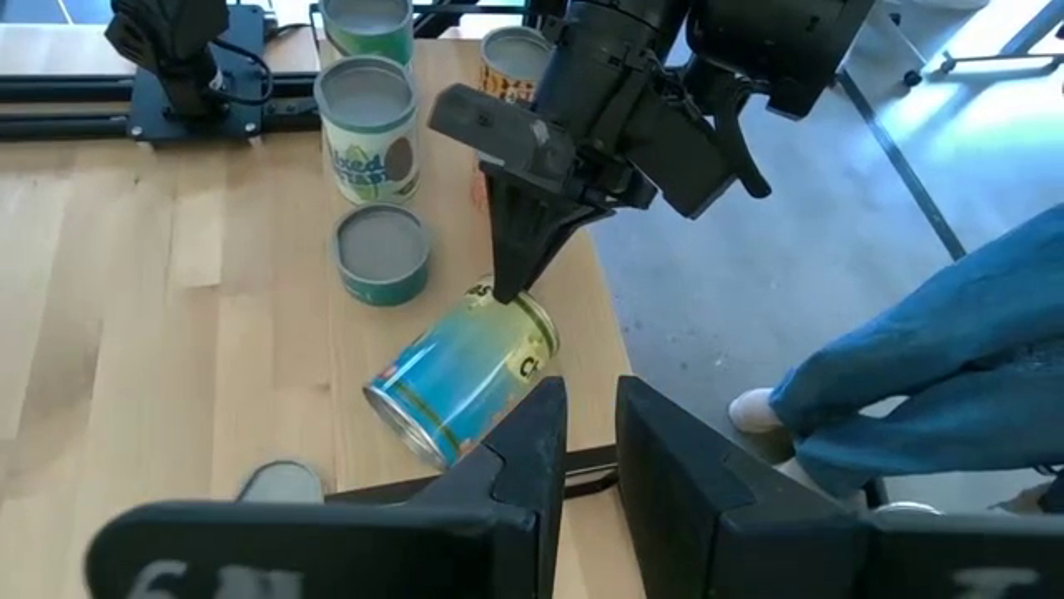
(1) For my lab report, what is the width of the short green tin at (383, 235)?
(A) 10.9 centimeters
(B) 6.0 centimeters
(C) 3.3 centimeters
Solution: (B)
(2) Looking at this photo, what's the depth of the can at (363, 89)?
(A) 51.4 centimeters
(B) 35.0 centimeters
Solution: (B)
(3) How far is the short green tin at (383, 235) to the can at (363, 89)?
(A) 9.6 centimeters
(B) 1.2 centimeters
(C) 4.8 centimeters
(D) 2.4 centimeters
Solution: (A)
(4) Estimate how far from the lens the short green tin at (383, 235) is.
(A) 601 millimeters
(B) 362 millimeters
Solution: (B)
